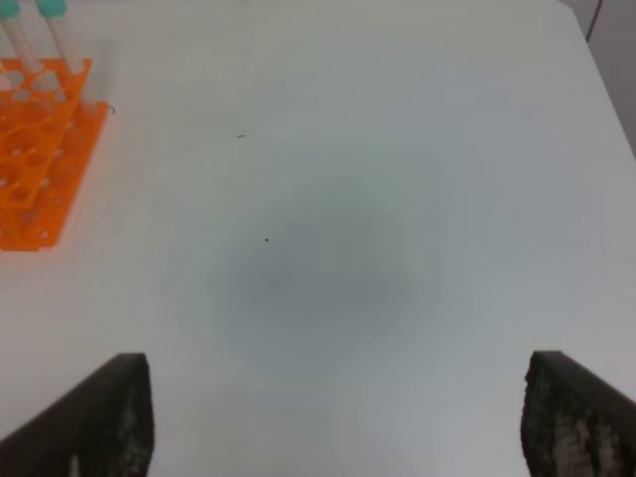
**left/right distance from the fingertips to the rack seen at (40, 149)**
0.21 metres left.

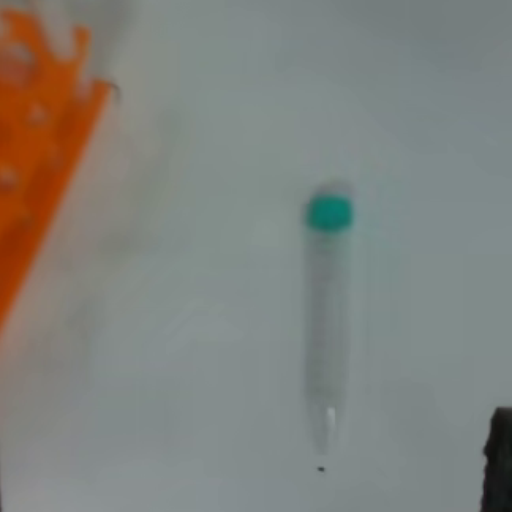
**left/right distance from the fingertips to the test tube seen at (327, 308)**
0.05 metres right.

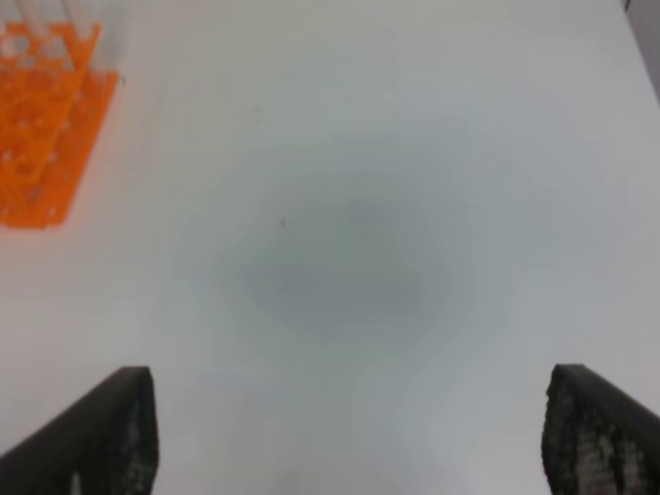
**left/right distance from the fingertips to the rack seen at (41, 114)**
0.21 metres left.

